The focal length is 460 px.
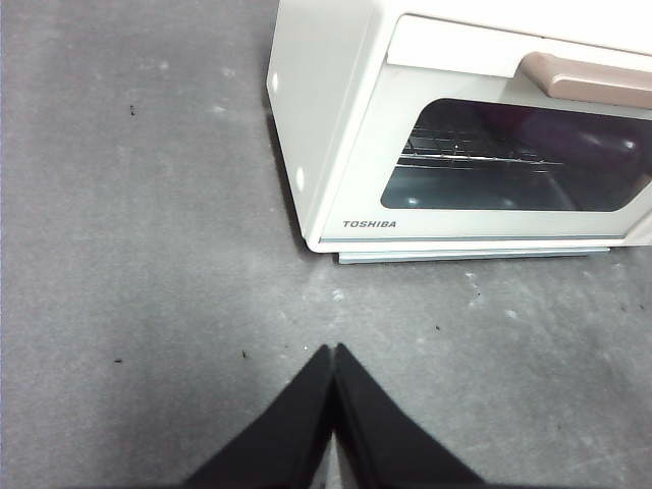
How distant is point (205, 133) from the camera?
1.425 feet

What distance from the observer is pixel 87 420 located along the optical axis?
25.3 cm

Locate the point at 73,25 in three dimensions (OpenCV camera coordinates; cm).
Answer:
(-27.7, -23.4, 49.5)

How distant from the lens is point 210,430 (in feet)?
0.873

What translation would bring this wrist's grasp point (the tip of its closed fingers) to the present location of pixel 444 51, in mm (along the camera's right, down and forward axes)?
(53, -124, 103)

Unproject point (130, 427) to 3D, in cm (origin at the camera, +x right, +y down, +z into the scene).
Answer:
(-11.2, 10.1, 25.7)

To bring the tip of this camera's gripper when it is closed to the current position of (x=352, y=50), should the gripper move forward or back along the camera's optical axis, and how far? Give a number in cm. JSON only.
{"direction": "forward", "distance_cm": 11.4}

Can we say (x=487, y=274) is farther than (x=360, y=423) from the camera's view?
Yes

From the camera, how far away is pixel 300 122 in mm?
338

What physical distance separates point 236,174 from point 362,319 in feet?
0.566

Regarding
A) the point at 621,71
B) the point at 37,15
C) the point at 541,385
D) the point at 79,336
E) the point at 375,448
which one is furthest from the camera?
the point at 37,15

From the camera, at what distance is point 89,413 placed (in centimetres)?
25.6

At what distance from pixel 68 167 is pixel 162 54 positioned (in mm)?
201

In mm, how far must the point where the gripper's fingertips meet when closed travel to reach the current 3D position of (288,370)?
189

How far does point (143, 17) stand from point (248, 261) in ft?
1.214

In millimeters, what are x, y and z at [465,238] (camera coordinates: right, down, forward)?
(106, -5, 374)

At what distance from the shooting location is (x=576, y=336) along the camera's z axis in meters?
0.385

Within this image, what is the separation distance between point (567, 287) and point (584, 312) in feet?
0.087

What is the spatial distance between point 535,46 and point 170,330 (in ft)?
0.877

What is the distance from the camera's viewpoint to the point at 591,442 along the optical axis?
1.060 ft

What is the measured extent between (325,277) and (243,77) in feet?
0.905

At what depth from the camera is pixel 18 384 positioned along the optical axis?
0.256 m

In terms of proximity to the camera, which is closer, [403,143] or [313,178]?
[403,143]

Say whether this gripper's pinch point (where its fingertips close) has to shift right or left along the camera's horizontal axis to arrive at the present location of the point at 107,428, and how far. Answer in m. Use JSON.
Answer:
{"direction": "left", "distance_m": 0.124}

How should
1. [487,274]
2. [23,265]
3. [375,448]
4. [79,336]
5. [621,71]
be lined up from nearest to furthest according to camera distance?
[375,448] → [621,71] → [79,336] → [23,265] → [487,274]

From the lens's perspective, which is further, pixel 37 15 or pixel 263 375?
pixel 37 15

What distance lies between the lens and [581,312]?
405mm
